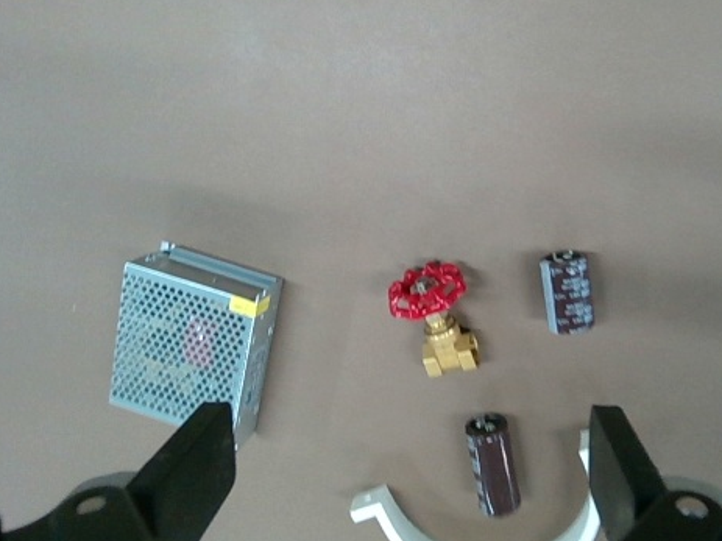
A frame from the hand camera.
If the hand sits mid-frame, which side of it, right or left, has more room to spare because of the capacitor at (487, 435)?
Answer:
left
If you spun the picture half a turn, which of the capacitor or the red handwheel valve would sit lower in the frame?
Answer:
the red handwheel valve
